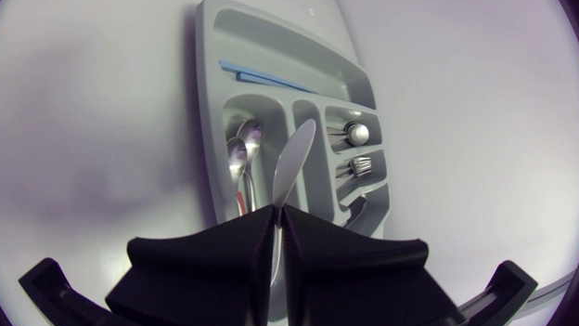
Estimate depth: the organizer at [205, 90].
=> 11.6 cm.
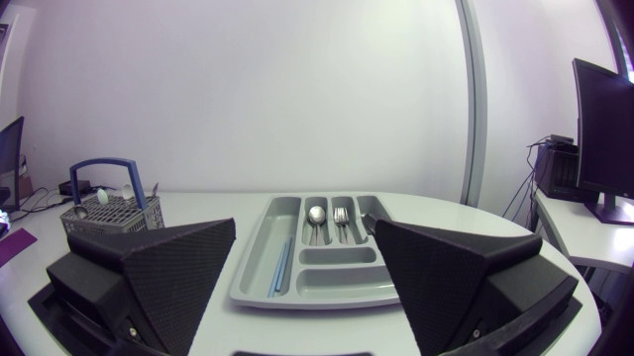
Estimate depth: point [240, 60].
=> 71.1 cm.
